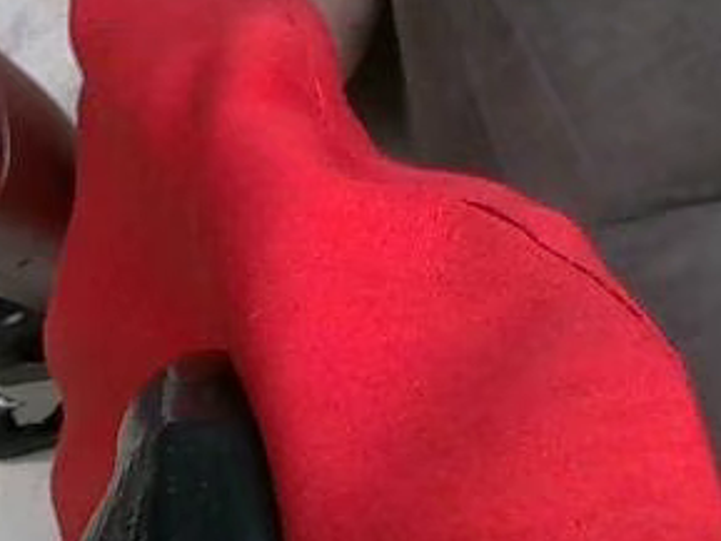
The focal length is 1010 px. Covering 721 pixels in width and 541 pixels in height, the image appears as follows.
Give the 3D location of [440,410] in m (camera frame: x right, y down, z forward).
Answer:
(0.005, 0.009, 0.068)

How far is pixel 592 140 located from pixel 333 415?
47.8cm

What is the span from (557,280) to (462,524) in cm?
2.5

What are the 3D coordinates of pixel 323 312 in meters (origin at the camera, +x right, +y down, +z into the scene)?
(-0.003, 0.003, 0.075)

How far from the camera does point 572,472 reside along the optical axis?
65mm

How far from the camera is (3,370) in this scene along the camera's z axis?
483 mm

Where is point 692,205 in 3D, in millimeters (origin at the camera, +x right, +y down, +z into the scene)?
(152, -30, 505)

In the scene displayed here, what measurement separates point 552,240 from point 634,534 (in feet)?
0.09

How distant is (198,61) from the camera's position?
0.14 m

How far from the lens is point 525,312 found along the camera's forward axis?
0.252ft

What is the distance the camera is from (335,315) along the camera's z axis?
0.247ft

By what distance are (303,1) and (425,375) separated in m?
0.10

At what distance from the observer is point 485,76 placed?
59.4cm

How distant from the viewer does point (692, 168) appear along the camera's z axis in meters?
0.51

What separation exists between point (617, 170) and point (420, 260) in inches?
17.83

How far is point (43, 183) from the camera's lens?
35.4cm

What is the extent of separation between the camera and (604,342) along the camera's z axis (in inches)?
2.93
